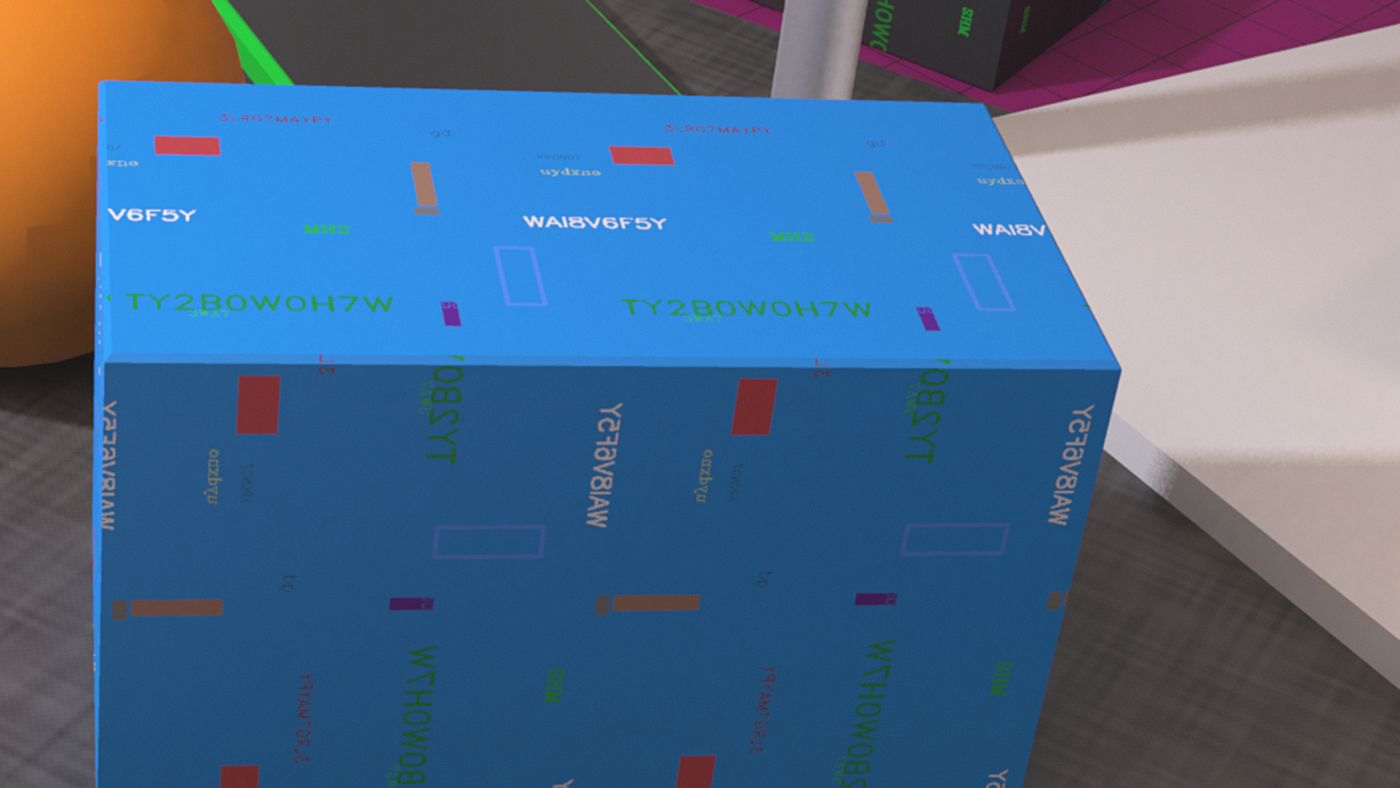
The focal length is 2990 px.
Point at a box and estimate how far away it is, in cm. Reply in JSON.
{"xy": [577, 441], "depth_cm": 35.0}
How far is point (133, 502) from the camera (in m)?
0.34
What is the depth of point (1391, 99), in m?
0.58
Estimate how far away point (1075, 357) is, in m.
0.36
